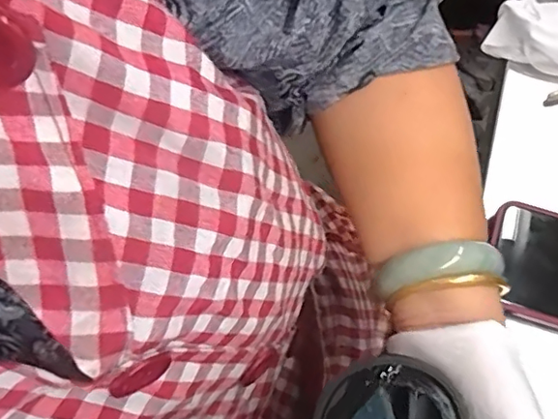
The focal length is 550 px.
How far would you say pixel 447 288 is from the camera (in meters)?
0.261

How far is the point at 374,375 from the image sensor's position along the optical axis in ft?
0.742

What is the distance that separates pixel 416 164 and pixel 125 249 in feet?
0.501

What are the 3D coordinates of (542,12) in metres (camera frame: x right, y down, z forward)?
(0.217, -0.163, 0.425)

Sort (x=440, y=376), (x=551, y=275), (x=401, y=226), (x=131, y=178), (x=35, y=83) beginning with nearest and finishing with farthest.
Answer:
1. (x=35, y=83)
2. (x=131, y=178)
3. (x=440, y=376)
4. (x=401, y=226)
5. (x=551, y=275)

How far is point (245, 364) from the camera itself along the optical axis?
0.264m

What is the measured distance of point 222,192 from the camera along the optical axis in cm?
20.9

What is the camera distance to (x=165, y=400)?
0.234m

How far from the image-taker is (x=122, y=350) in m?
0.188

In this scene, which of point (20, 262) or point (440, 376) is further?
point (440, 376)

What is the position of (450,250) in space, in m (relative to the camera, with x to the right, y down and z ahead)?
(0.086, 0.020, 0.265)

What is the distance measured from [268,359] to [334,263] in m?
0.175

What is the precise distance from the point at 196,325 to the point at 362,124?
0.454 feet

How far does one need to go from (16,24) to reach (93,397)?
13.4 centimetres

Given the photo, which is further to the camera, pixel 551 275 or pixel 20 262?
pixel 551 275

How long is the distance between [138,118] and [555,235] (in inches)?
11.78

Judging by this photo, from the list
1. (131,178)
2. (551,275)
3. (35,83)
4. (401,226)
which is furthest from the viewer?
(551,275)

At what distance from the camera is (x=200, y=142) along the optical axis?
19.8cm

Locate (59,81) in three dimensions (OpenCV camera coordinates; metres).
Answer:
(-0.063, -0.037, 0.172)

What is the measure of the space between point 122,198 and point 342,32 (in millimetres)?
146

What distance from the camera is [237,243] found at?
214 millimetres

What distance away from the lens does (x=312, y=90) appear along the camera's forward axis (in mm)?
306
